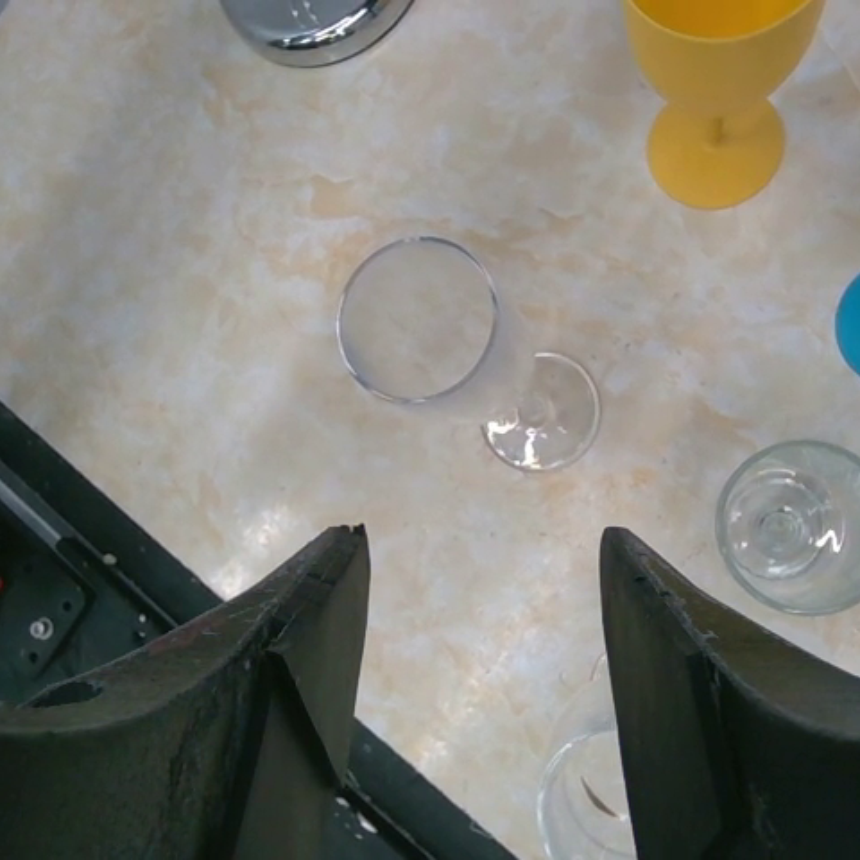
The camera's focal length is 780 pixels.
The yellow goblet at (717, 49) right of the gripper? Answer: Yep
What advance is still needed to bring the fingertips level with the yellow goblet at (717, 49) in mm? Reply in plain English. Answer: The yellow goblet at (717, 49) is 207 millimetres ahead.
